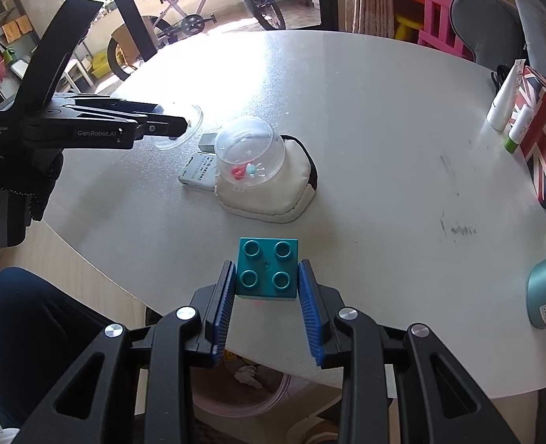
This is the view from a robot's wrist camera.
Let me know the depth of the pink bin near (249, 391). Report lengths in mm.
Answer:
460 millimetres.
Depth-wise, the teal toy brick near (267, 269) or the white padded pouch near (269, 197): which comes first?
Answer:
The teal toy brick.
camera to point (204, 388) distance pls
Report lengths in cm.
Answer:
38.6 centimetres.
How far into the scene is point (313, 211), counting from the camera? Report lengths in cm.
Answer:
19.4 centimetres.
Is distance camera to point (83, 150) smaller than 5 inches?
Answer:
No.
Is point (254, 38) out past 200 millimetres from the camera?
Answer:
Yes.
